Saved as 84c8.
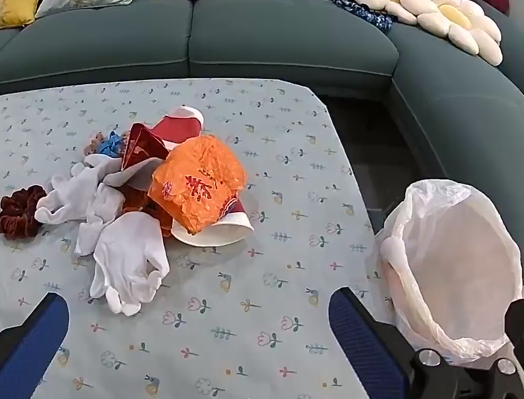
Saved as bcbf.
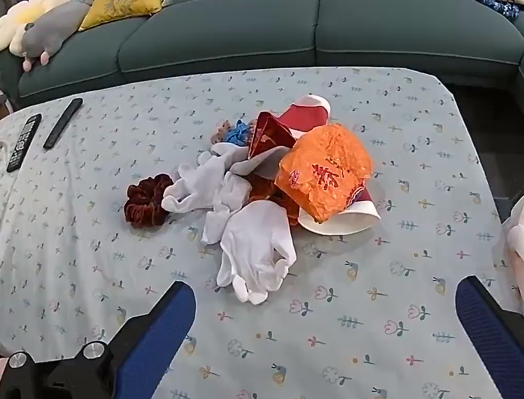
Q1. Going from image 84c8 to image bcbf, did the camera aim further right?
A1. No.

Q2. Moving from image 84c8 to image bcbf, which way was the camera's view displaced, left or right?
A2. Left.

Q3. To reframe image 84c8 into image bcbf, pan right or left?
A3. Left.

